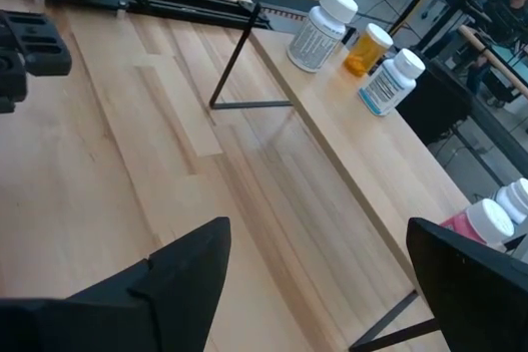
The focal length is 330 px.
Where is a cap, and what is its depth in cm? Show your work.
Location: (409, 64)
Edge pixels: (398, 53), (419, 74)
Apparent span = sqrt((419 - 398)**2 + (74 - 53)**2) = 30 px
Real span ~ 3.8 cm
Depth = focal length * real span / apparent span = 330 * 3.8 / 30 = 41.8 cm
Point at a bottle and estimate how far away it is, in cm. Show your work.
Location: (322, 30)
Edge pixels: (305, 19), (339, 41)
Apparent span = sqrt((339 - 305)**2 + (41 - 19)**2) = 40 px
Real span ~ 5.0 cm
Depth = focal length * real span / apparent span = 330 * 5.0 / 40 = 41.2 cm
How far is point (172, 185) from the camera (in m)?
0.399
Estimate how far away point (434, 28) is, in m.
3.009
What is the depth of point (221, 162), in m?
0.460
